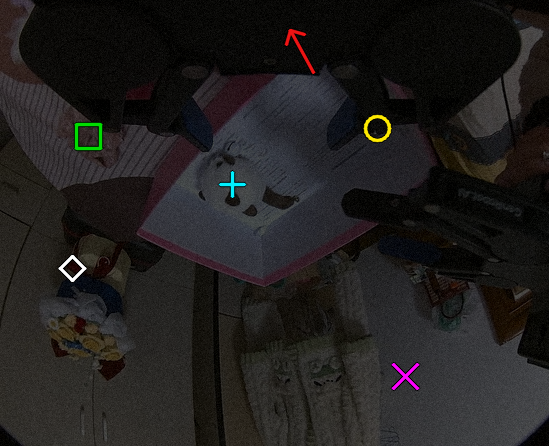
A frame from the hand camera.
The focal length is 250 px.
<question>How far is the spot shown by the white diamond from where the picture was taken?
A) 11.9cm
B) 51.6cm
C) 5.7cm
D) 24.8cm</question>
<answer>B</answer>
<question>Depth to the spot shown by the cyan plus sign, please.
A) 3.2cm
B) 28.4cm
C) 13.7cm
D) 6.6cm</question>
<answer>B</answer>
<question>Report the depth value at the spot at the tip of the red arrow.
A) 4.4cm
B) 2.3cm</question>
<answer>A</answer>
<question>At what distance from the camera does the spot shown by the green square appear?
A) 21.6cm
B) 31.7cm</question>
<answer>A</answer>
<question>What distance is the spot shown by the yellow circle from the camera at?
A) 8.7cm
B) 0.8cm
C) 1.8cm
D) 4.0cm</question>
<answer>A</answer>
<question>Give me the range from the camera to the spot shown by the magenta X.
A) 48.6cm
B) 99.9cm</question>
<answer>B</answer>
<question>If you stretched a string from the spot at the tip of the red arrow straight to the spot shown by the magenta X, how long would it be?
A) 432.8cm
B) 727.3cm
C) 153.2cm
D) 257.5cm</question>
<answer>C</answer>
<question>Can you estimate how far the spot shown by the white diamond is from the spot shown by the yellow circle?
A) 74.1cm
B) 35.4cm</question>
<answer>A</answer>
